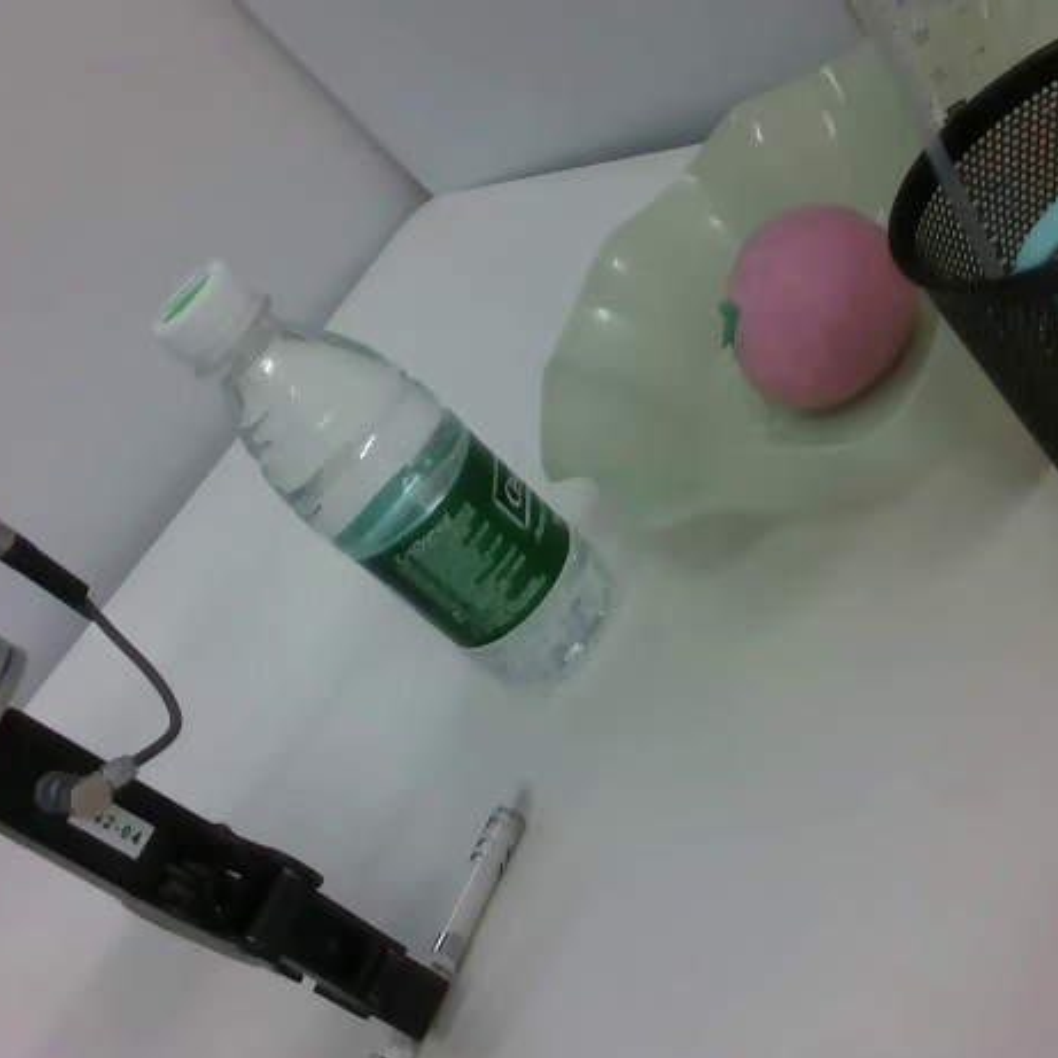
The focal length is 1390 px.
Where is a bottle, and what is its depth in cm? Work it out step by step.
Position in the image: (400, 496)
Opposite edges: (187, 280), (576, 660)
Size in the image = sqrt((576 - 187)^2 + (660 - 280)^2) = 544 px
True size: about 17.9 cm
Distance from the camera = focal length * true size / size in the image = 1390 * 17.9 / 544 = 45.7 cm
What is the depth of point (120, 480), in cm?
86.8
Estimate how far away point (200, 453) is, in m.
0.892
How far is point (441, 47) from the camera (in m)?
0.764
